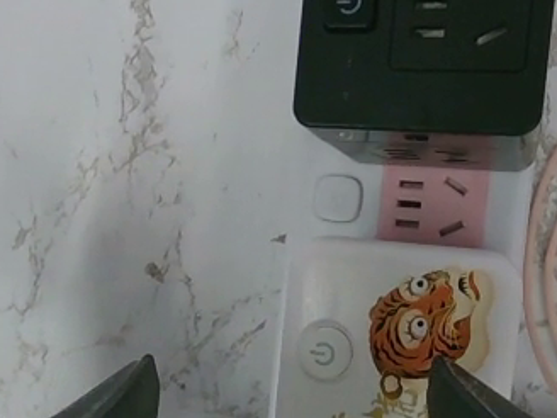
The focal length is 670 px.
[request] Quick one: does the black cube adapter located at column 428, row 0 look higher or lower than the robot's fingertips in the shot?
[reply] Higher.
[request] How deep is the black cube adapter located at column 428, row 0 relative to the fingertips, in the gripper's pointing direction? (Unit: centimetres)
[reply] About 6.8 centimetres.
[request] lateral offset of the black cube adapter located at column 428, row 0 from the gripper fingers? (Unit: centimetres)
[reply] Right 3.2 centimetres.
